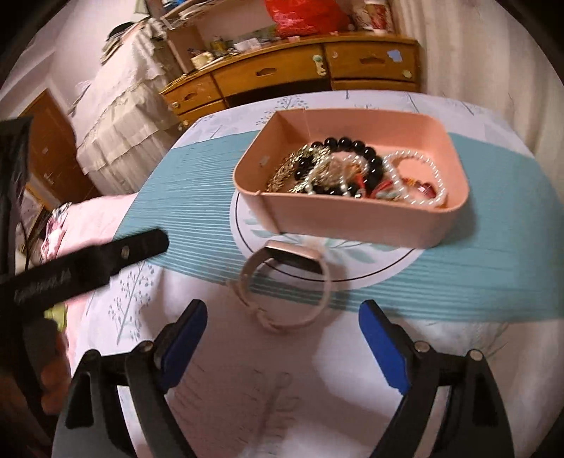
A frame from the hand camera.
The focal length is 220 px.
- In three-dimensional space, how far apart are the point at (380, 295) and the point at (355, 294)?
- Around 1.7 cm.
- Of the point at (325, 339) and the point at (207, 118), which has the smaller depth?
- It looks like the point at (325, 339) is nearer.
- the depth at the point at (320, 353)?
- About 12.2 cm from the camera.
- Estimate the distance between the camera and the point at (380, 295).
- It's roughly 13.0 cm from the lens.
- Compare the depth of the point at (355, 294) and the point at (224, 120); which is closer to the camera?
- Looks like the point at (355, 294).
- Find the depth of the point at (119, 166).
- Close to 120.0 cm.
